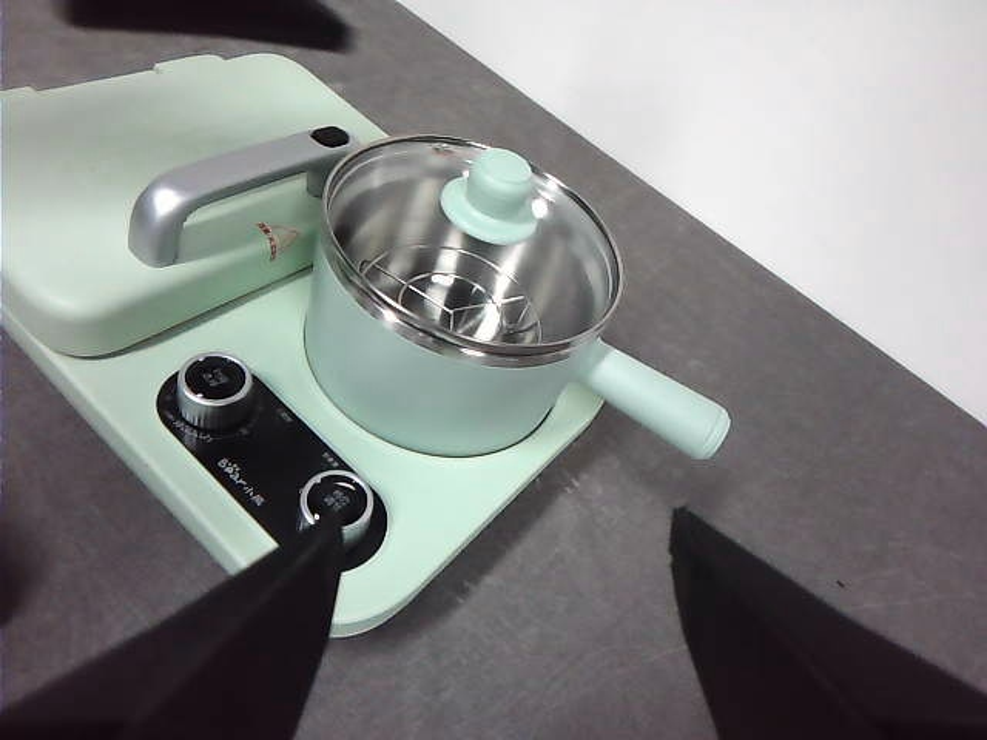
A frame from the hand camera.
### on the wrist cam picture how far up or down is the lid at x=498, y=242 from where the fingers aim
up by 8 mm

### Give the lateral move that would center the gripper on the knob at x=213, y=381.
left by 140 mm

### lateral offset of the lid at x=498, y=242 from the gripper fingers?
left by 4 mm

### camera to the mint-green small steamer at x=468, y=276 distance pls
405 mm

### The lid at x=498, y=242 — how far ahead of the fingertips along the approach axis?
224 mm

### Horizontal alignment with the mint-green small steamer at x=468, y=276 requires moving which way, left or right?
left

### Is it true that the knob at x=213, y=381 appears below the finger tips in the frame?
no

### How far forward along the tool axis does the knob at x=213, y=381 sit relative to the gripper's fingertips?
205 mm

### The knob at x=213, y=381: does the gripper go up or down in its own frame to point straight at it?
down

